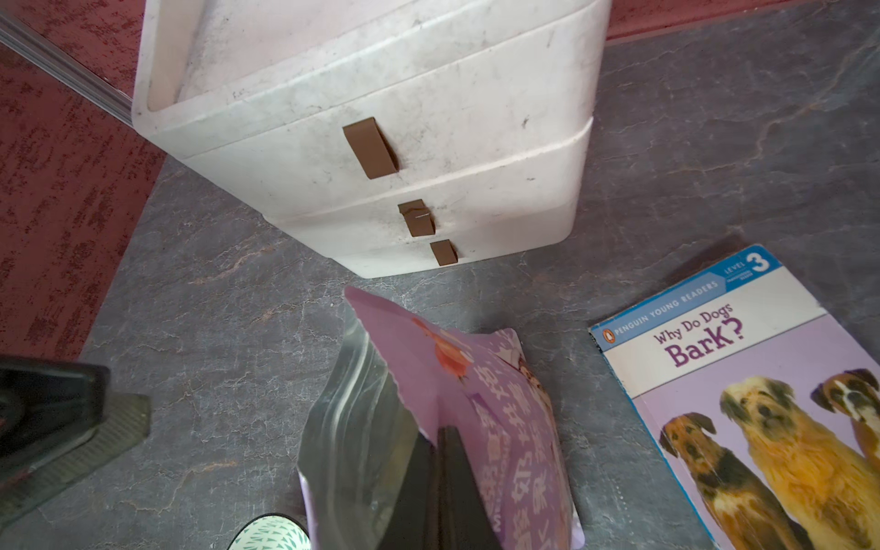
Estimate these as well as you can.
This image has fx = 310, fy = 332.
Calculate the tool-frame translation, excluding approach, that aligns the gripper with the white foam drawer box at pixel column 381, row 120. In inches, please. left by 1.3 inches, then up by 3.2 inches
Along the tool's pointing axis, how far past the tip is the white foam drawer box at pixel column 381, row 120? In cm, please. about 12.9 centimeters
